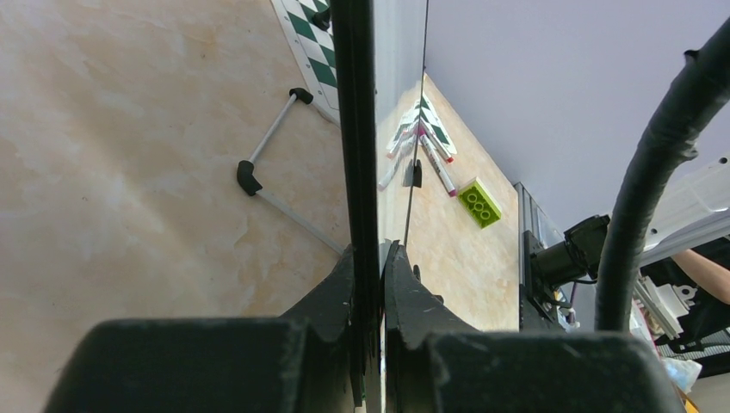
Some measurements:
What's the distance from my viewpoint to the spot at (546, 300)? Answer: 563 mm.
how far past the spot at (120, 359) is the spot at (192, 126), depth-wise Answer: 220 mm.
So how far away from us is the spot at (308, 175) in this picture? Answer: 316 mm.
